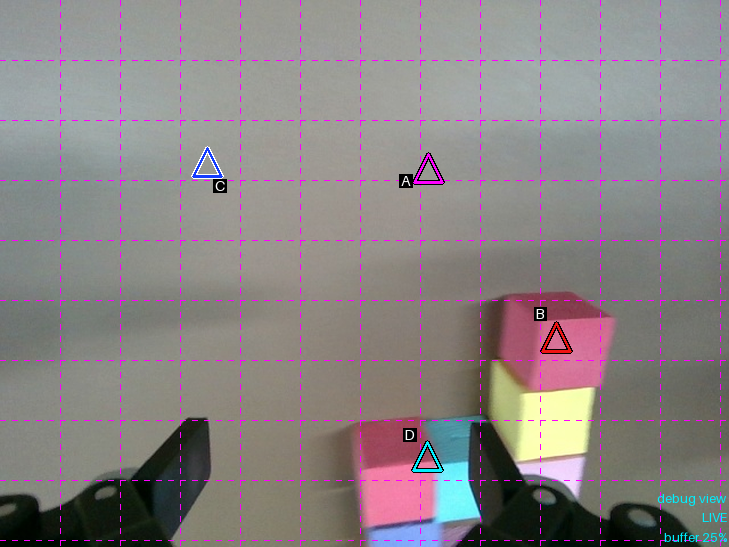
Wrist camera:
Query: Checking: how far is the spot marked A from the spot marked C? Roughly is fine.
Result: About 16 cm, straight-line.
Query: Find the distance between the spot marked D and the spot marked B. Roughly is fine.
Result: Just about 14 cm.
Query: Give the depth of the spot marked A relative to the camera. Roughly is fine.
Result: Its depth is about 33 cm.
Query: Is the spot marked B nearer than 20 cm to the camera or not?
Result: nope
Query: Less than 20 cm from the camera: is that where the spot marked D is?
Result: nope
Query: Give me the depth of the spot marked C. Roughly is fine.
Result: About 32 cm.
